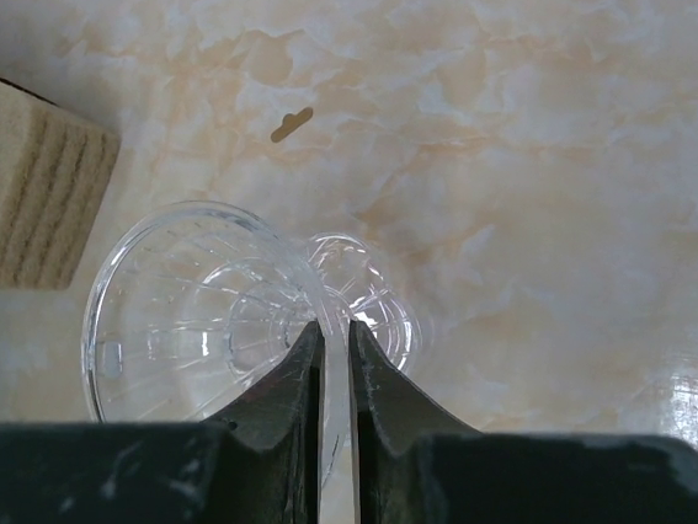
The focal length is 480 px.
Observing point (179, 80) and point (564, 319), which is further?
point (179, 80)

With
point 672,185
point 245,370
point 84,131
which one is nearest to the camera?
point 672,185

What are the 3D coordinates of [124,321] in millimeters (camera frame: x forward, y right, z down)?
(181, -84, 23)

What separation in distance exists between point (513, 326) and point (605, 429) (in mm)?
52

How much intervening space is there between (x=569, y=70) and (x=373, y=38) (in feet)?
0.289

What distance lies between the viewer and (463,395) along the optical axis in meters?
0.204

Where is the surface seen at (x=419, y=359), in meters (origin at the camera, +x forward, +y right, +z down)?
(0.211, 0.031, 0.043)

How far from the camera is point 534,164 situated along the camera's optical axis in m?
0.199

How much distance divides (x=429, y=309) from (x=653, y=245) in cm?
9.1

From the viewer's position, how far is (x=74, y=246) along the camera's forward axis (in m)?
0.272

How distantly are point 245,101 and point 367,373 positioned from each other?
0.620 feet

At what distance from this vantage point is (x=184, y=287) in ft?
0.638

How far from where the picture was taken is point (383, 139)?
221 mm

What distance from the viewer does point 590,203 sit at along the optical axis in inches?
7.54

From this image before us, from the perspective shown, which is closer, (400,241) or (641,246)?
(641,246)

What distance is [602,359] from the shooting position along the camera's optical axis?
18.7 cm

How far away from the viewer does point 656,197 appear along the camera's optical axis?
0.184m

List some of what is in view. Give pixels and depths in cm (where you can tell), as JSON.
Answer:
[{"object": "small tan fleck", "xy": [291, 123], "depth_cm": 23.8}, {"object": "clear dripper", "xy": [192, 311]}, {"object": "cardboard box", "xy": [32, 188], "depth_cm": 23.9}, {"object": "table", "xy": [549, 151], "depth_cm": 19.8}]
